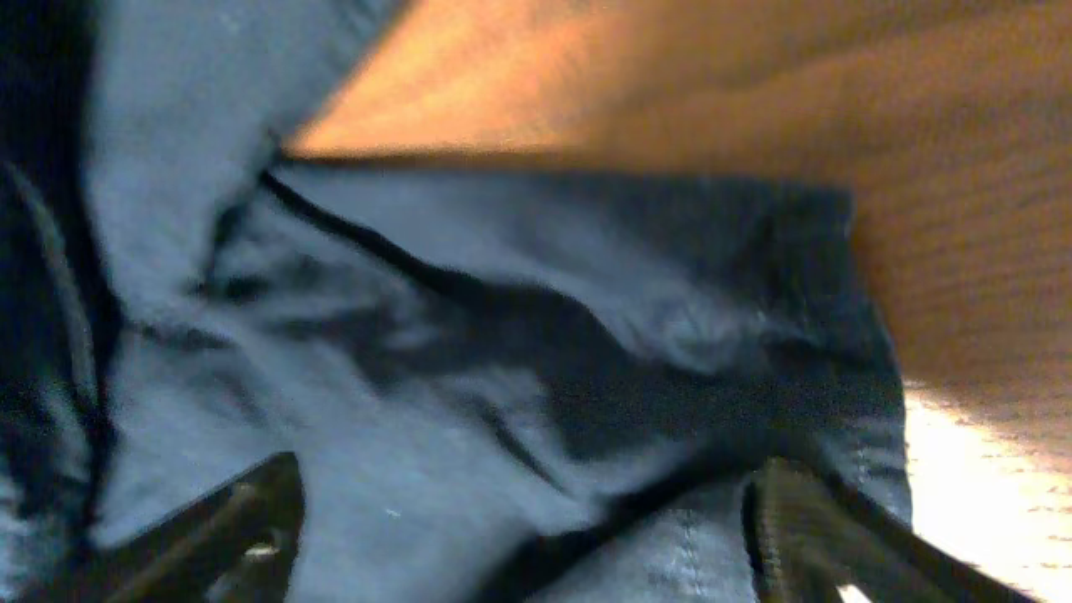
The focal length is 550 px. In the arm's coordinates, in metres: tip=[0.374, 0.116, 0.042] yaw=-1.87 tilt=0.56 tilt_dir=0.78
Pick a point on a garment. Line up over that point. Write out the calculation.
Garment: at (530, 350)
Spot straight below the gripper: (625, 408)
Error right in the picture ≈ -0.029 m
Error up in the picture ≈ 0.011 m
Picture right, in the arm's axes = (cos(yaw), sin(yaw)) = (cos(-1.87), sin(-1.87)) = (-0.295, -0.956)
Picture up, in the arm's axes = (-sin(yaw), cos(yaw)) = (0.956, -0.295)
Move = error right × picture right + error up × picture up = -0.029 × (-0.295, -0.956) + 0.011 × (0.956, -0.295) = (0.019, 0.024) m
Target = tip + move = (0.374, 0.116) + (0.019, 0.024) = (0.393, 0.140) m
Distance to move = √(0.019² + 0.024²) = 0.031 m
Lined up before moving (within 0.02 m)? 0.031 ≥ 0.02, so no
